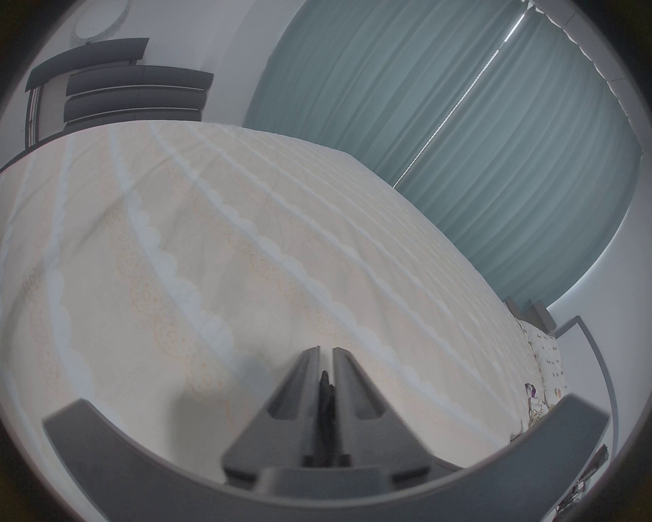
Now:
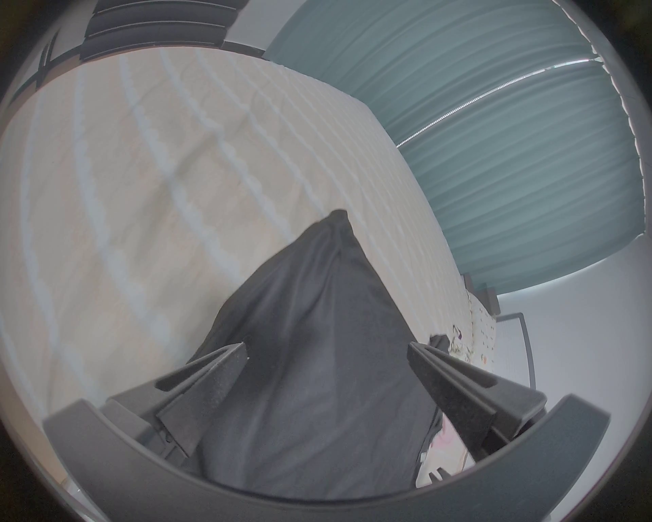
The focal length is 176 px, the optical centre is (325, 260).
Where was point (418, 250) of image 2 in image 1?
[471, 321]
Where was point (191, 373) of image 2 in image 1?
on the gripper
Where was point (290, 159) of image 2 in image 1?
[181, 270]
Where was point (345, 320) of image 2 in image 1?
out of view
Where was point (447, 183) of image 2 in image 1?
[458, 208]
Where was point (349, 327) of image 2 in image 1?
out of view
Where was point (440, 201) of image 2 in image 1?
[457, 230]
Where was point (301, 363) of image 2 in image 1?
out of view
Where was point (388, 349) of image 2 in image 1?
out of view
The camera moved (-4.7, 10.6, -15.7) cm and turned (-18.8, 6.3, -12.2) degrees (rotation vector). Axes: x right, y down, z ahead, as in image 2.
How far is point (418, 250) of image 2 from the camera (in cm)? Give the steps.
Same point in image 1: (471, 321)
Lens distortion: too large to triangulate
Depth by eye ~ 49.8 cm
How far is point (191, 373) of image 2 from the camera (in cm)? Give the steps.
Same point in image 1: it moves with the camera, so can't triangulate
Depth by eye ~ 5.3 cm
